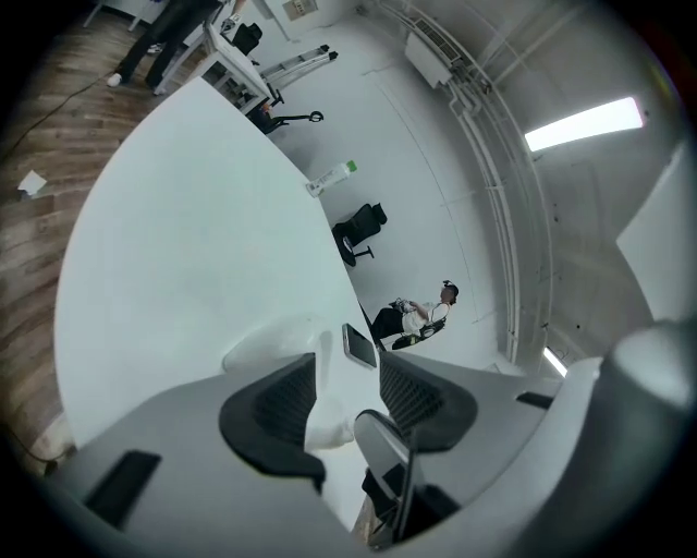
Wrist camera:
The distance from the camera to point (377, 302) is 121.5 in.
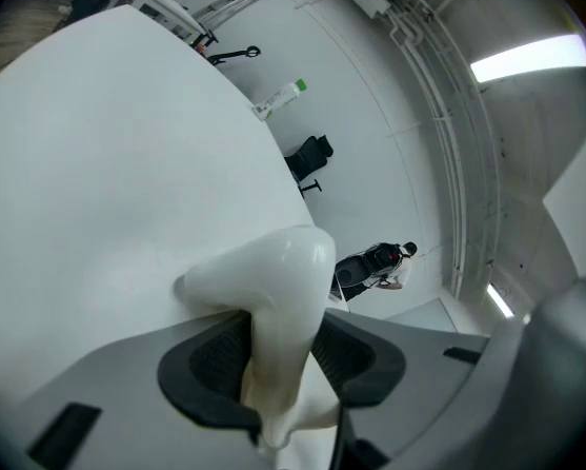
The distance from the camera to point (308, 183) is 102.2 in.
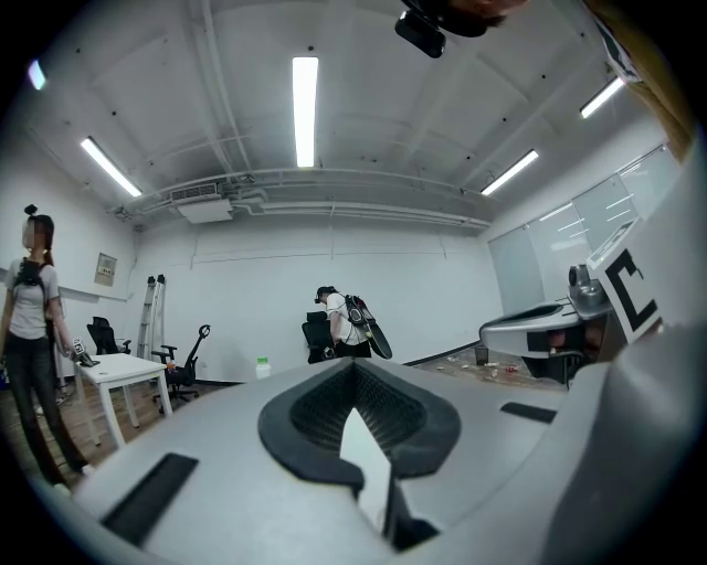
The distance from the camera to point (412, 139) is 90.5 in.
